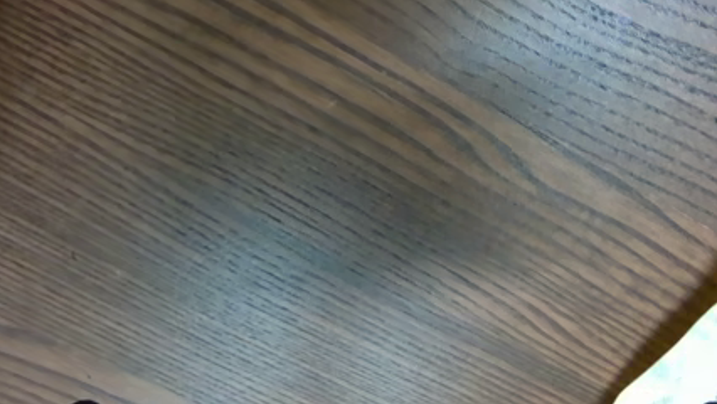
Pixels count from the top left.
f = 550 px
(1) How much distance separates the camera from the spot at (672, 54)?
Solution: The range from the camera to the spot at (672, 54) is 16.6 cm.
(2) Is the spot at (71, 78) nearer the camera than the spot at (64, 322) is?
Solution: yes
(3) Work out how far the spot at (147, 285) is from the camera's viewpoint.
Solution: Looking through the camera, the spot at (147, 285) is about 21.0 cm away.
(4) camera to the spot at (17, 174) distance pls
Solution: The camera is separated from the spot at (17, 174) by 19.9 cm.
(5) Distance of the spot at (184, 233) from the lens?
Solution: In camera coordinates, the spot at (184, 233) has a depth of 20.1 cm.
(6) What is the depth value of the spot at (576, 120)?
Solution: Looking through the camera, the spot at (576, 120) is about 17.5 cm away.
